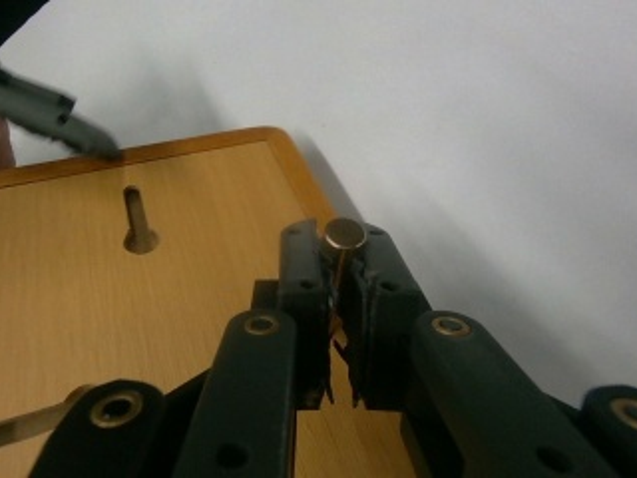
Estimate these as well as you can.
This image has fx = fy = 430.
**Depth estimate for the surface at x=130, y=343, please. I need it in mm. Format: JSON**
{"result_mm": 99}

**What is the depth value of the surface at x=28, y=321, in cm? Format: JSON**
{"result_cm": 10}

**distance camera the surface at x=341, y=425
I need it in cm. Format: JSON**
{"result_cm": 9}

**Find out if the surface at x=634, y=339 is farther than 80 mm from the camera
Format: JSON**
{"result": true}

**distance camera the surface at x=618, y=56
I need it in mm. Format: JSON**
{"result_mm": 138}

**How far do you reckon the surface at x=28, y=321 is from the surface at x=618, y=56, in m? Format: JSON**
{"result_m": 0.18}

